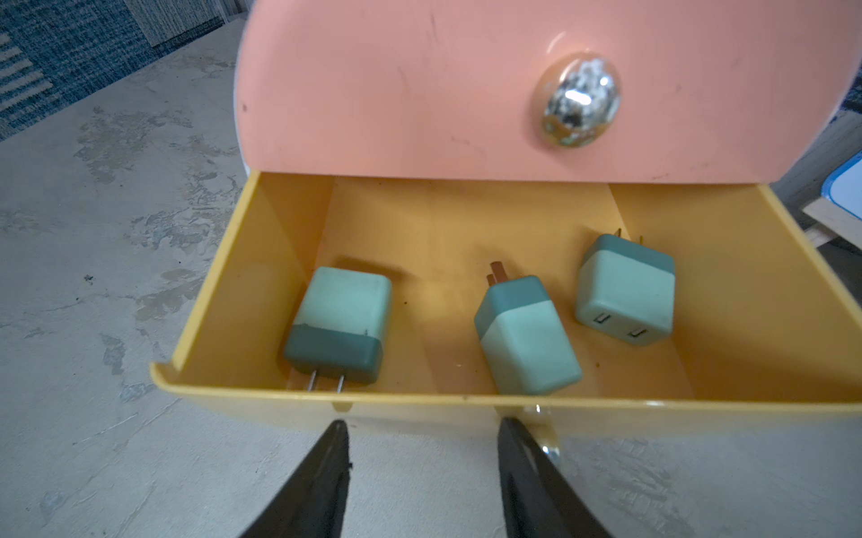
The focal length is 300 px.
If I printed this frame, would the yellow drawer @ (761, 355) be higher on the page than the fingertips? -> Yes
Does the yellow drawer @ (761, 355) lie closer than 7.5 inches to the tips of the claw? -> Yes
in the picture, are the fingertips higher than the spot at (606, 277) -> No
